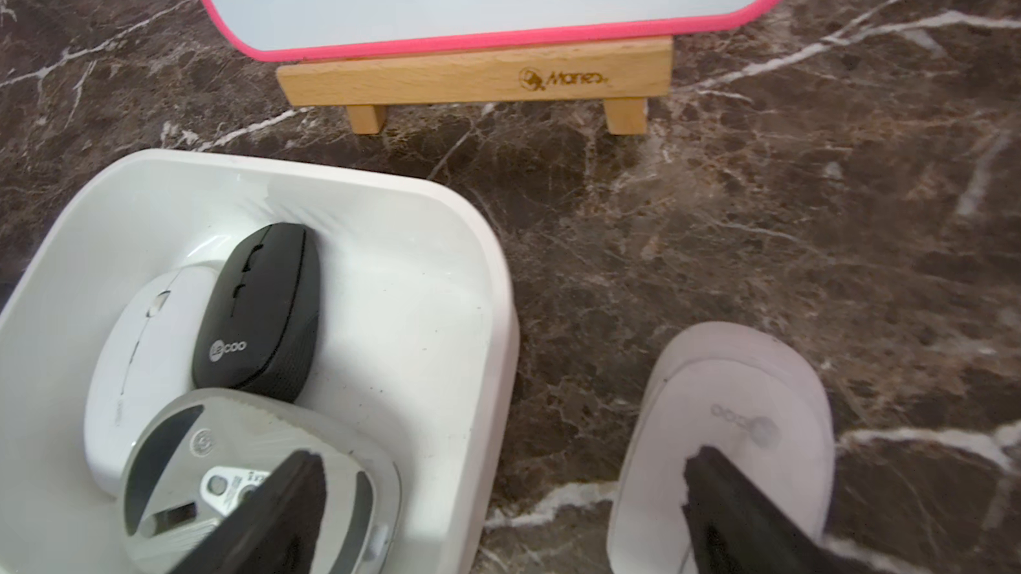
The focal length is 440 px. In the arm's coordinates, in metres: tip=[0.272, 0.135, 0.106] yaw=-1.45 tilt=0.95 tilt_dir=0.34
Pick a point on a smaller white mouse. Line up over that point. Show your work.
Smaller white mouse: at (142, 376)
Where the gripper would land: (566, 468)
Error right in the picture ~ -0.198 m
Error up in the picture ~ 0.034 m
Picture right, in the arm's axes = (cos(yaw), sin(yaw)) = (cos(-1.45), sin(-1.45)) = (0.121, -0.993)
Picture up, in the arm's axes = (-sin(yaw), cos(yaw)) = (0.993, 0.121)
Move = error right * picture right + error up * picture up = -0.198 * (0.121, -0.993) + 0.034 * (0.993, 0.121) = (0.010, 0.201) m
Target = tip + move = (0.272, 0.135) + (0.010, 0.201) = (0.282, 0.336) m
Distance to move = sqrt(0.010**2 + 0.201**2) = 0.201 m
Lined up already (within 0.02 m)? 0.201 >= 0.02, so no
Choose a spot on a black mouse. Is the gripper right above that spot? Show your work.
Black mouse: at (263, 314)
Where the gripper would land: (566, 468)
Error right in the picture ~ -0.137 m
Error up in the picture ~ 0.060 m
Picture right, in the arm's axes = (cos(yaw), sin(yaw)) = (cos(-1.45), sin(-1.45)) = (0.121, -0.993)
Picture up, in the arm's axes = (-sin(yaw), cos(yaw)) = (0.993, 0.121)
Move = error right * picture right + error up * picture up = -0.137 * (0.121, -0.993) + 0.060 * (0.993, 0.121) = (0.043, 0.143) m
Target = tip + move = (0.272, 0.135) + (0.043, 0.143) = (0.315, 0.278) m
Distance to move = sqrt(0.043**2 + 0.143**2) = 0.149 m
Lined up (within 0.02 m)? 0.149 >= 0.02, so no
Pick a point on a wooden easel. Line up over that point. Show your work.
Wooden easel: at (612, 71)
Where the gripper would land: (566, 468)
Error right in the picture ~ 0.036 m
Error up in the picture ~ 0.134 m
Picture right, in the arm's axes = (cos(yaw), sin(yaw)) = (cos(-1.45), sin(-1.45)) = (0.121, -0.993)
Picture up, in the arm's axes = (-sin(yaw), cos(yaw)) = (0.993, 0.121)
Move = error right * picture right + error up * picture up = 0.036 * (0.121, -0.993) + 0.134 * (0.993, 0.121) = (0.137, -0.020) m
Target = tip + move = (0.272, 0.135) + (0.137, -0.020) = (0.409, 0.115) m
Distance to move = sqrt(0.137**2 + (-0.020)**2) = 0.138 m
Lined up already (within 0.02 m)? 0.138 >= 0.02, so no
